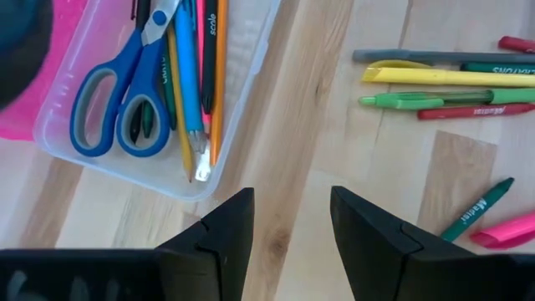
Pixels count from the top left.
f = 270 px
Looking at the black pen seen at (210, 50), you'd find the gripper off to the right in this shot.
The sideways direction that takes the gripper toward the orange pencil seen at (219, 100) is left.
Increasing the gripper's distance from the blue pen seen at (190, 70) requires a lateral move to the right.
